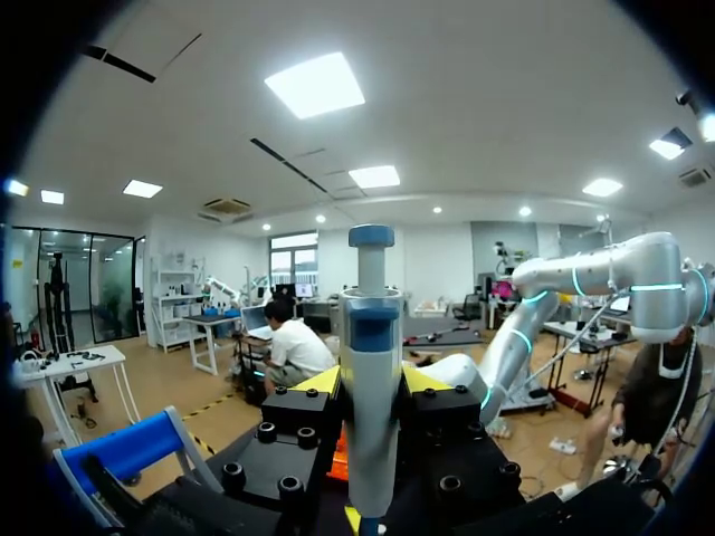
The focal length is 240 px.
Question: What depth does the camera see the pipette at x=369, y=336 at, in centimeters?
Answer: 7.9 centimeters

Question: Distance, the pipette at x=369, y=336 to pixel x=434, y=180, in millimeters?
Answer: 3541 millimeters

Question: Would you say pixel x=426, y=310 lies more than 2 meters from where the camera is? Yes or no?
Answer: yes

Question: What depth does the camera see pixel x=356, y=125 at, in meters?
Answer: 1.869 meters

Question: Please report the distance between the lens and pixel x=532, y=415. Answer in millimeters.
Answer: 1496 millimeters

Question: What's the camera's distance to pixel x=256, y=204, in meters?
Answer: 3.756 meters

